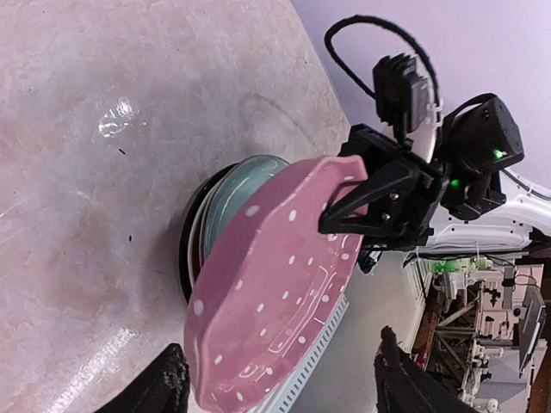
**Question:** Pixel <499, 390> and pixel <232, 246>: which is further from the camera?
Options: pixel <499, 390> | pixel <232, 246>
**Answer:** pixel <499, 390>

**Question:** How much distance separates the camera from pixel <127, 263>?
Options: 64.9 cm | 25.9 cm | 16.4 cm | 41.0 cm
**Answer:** 25.9 cm

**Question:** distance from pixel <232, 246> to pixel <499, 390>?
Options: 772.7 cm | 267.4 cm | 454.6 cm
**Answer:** 454.6 cm

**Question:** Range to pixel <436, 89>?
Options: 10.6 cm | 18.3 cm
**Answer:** 18.3 cm

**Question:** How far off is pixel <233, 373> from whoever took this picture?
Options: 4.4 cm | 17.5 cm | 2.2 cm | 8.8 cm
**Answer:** 17.5 cm

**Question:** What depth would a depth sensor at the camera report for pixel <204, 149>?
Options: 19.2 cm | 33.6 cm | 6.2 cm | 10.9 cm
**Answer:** 33.6 cm

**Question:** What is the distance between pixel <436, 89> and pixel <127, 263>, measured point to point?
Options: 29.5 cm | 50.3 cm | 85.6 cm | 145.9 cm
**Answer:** 29.5 cm

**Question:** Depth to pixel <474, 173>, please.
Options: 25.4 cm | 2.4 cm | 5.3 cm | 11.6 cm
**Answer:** 25.4 cm

